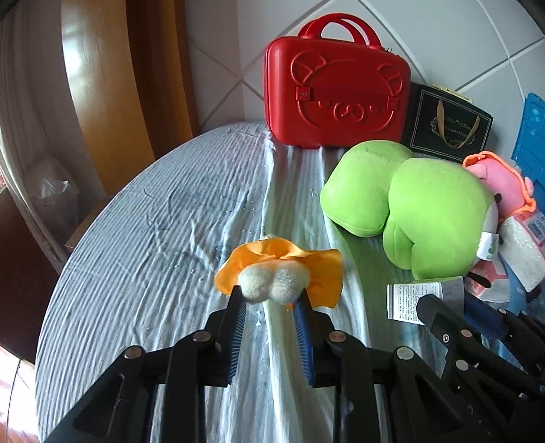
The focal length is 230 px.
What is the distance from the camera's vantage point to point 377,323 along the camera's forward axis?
18.3 centimetres

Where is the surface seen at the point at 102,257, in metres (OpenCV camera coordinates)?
(-0.235, 0.046, 0.249)

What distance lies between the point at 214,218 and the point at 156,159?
0.44 metres

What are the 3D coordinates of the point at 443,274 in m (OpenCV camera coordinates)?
(0.156, 0.045, 0.159)

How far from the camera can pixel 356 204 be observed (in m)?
0.23

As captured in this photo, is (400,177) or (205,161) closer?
(400,177)

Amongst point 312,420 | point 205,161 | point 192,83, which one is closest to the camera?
point 312,420

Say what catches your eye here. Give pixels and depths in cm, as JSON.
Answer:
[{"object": "desk", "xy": [138, 244], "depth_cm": 26.6}, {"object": "bear", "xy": [275, 277], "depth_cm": 11.6}]

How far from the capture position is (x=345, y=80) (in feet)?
1.12

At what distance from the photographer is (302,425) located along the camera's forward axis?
119 mm

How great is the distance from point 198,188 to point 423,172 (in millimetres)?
318

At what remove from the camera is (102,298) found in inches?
7.92

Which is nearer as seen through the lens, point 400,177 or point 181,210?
point 400,177

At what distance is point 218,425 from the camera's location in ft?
0.39

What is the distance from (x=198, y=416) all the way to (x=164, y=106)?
2.200ft

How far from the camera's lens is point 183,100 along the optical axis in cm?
51.6

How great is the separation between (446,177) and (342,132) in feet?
0.96

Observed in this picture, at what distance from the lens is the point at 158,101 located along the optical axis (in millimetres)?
512
